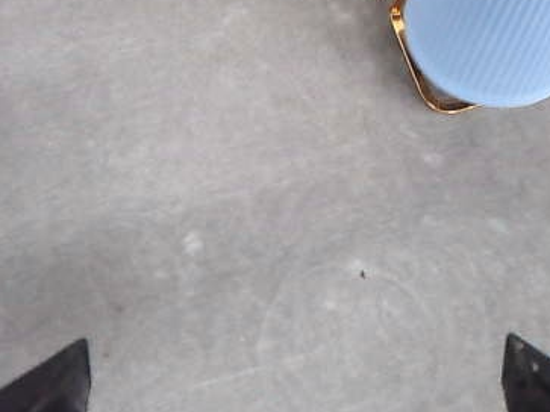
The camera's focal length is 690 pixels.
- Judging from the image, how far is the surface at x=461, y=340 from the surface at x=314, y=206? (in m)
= 0.092
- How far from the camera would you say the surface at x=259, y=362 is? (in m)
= 0.305
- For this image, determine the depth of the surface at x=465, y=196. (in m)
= 0.337
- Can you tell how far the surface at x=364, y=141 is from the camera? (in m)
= 0.341
